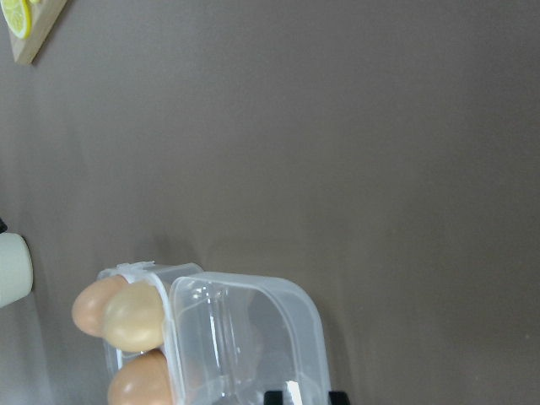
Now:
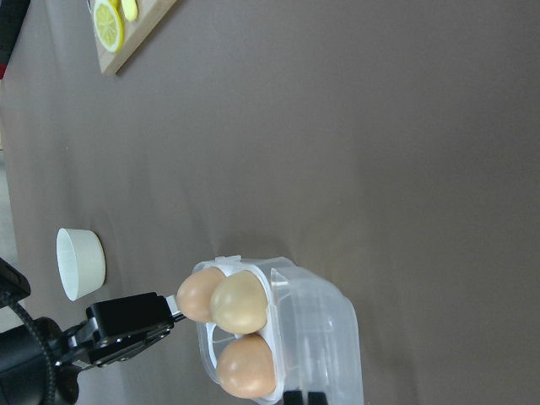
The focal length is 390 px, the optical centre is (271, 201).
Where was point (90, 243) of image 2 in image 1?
[16, 248]
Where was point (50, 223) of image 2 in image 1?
out of view
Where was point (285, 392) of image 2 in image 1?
out of view
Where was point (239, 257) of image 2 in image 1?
[147, 263]
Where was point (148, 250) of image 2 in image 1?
[70, 254]
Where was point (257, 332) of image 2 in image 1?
[159, 348]
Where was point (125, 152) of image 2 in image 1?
[44, 148]
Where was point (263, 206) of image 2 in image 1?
[171, 207]
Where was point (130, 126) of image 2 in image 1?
[47, 119]
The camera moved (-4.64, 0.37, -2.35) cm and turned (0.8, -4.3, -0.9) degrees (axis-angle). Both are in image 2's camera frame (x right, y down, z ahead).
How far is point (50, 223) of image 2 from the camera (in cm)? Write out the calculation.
Same point in image 1: out of view, so can't triangulate
Estimated depth: about 90.3 cm
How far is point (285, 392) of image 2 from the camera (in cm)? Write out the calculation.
Same point in image 1: out of view, so can't triangulate
Estimated depth: about 20.2 cm
